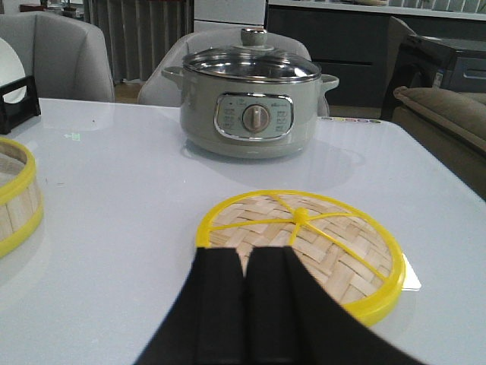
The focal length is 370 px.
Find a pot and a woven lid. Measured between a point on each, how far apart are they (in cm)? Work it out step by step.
Pot: at (252, 94), depth ≈ 55.6 cm
Woven lid: at (350, 254), depth ≈ 37.1 cm
Offset in the image plane ≈ 21.7 cm
Depth offset = 55.6 − 37.1 = 18.5 cm
Straight-line distance = √(offset in the image plane² + depth offset²) = √(21.7² + 18.5²) = 28.5 cm
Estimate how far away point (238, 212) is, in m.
0.436
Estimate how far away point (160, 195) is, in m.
0.514
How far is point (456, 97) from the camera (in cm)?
142.0
